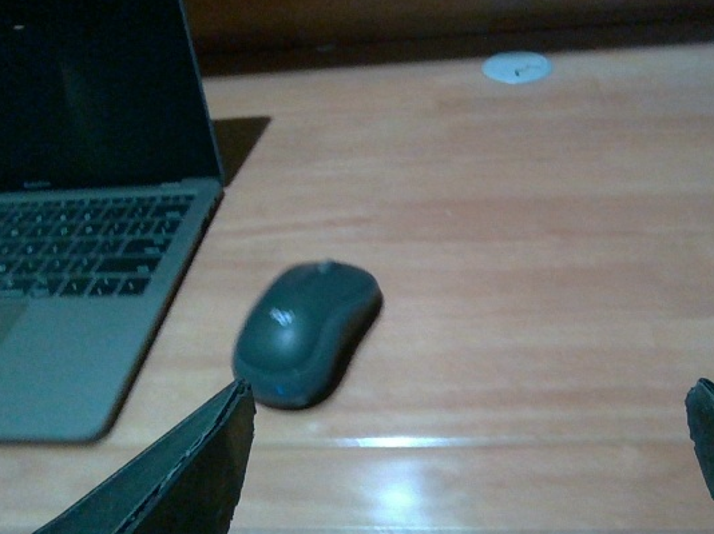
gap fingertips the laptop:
34.6 centimetres
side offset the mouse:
6.7 centimetres left
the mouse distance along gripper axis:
14.0 centimetres
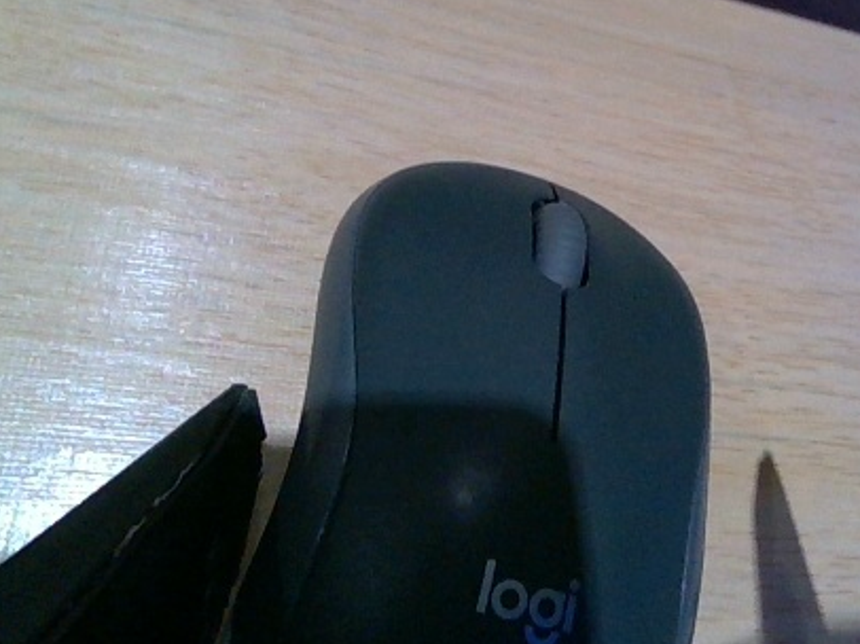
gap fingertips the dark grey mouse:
1.5 centimetres
